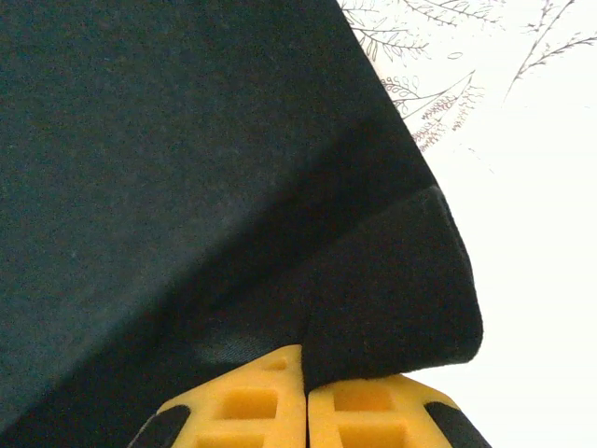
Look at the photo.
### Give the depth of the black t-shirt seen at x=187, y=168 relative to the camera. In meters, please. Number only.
0.178

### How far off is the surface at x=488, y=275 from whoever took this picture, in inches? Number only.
6.1

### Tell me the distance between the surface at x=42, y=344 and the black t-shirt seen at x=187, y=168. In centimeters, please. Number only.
14.4

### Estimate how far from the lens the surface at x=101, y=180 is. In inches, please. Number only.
7.4

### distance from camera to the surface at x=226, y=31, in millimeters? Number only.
162

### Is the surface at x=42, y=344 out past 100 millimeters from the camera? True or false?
true

